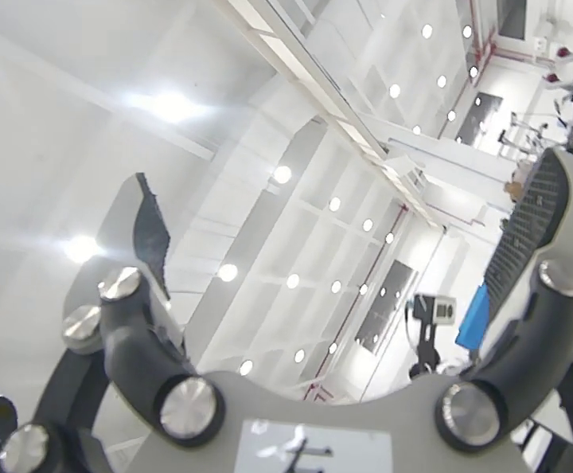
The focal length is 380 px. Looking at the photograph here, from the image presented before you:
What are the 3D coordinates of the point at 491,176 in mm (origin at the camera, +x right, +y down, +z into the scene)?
(3182, -901, 5604)

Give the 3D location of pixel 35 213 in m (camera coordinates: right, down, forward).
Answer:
(-2.599, -0.242, 4.080)

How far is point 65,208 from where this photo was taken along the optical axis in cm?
417.9

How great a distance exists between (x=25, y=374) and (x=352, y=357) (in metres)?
5.727

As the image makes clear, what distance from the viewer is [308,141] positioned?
5629mm

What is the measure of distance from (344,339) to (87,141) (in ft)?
21.079

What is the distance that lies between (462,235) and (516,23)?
181.61 inches

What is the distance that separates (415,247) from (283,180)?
379.2cm

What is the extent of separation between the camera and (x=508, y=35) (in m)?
7.143

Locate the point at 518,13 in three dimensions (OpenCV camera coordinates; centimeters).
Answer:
(489.1, -456.2, 679.7)

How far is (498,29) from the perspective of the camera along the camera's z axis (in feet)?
23.828

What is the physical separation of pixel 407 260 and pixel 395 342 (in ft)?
5.326

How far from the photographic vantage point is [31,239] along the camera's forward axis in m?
4.184

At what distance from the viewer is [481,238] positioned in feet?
23.701

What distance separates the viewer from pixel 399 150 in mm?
6273

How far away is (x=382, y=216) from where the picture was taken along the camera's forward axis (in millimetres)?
8178

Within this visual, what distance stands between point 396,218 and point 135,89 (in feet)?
19.528

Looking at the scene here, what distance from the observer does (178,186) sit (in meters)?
4.890
